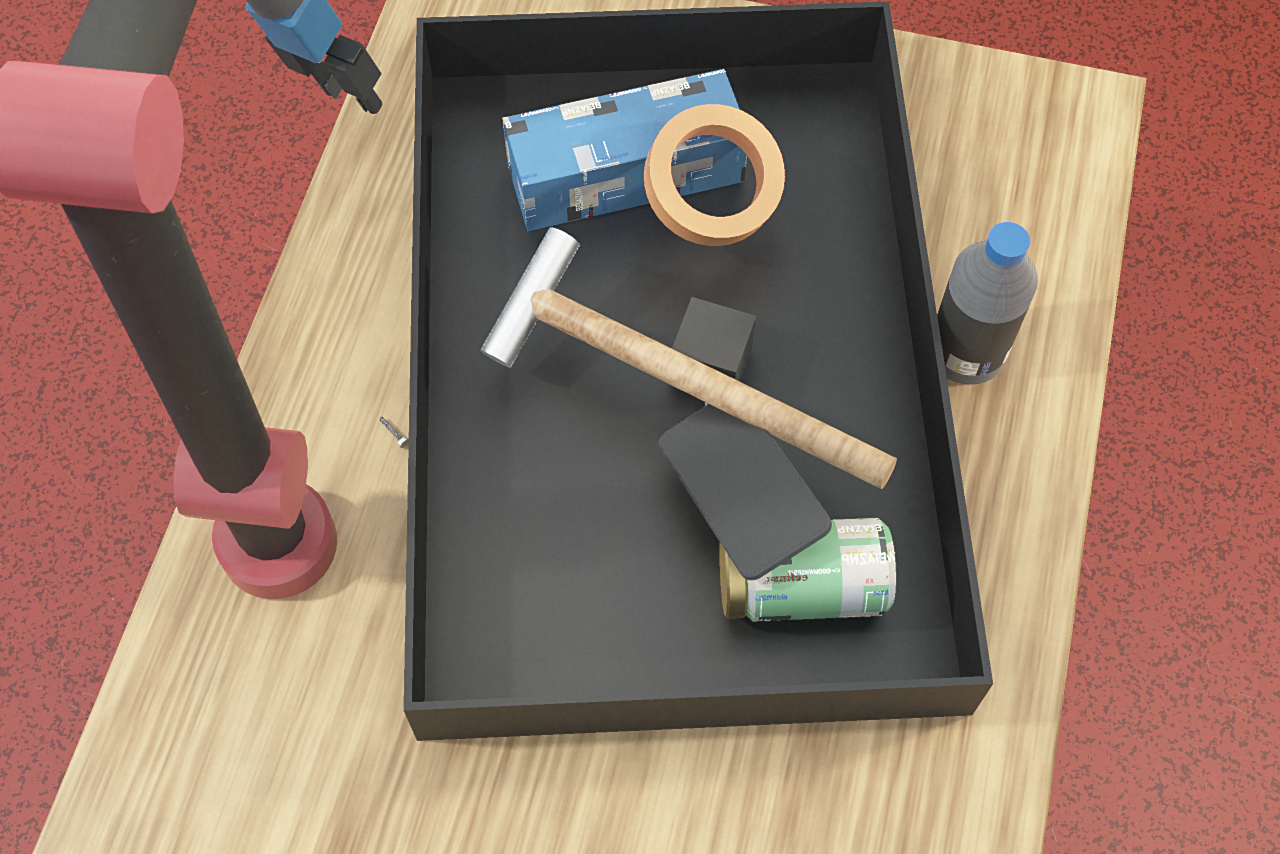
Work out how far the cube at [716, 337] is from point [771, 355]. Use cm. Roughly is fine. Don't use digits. seven centimetres
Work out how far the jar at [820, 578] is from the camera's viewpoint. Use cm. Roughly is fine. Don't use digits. one hundred twelve centimetres
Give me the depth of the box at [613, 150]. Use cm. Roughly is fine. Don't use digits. one hundred twenty-nine centimetres
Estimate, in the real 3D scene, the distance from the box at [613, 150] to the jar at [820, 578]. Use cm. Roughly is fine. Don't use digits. forty centimetres
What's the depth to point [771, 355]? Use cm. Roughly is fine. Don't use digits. one hundred twenty-eight centimetres
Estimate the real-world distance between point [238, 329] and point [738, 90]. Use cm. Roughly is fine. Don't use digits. one hundred twelve centimetres
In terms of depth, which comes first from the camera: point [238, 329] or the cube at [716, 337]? the cube at [716, 337]
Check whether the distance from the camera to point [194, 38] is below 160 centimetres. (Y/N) N
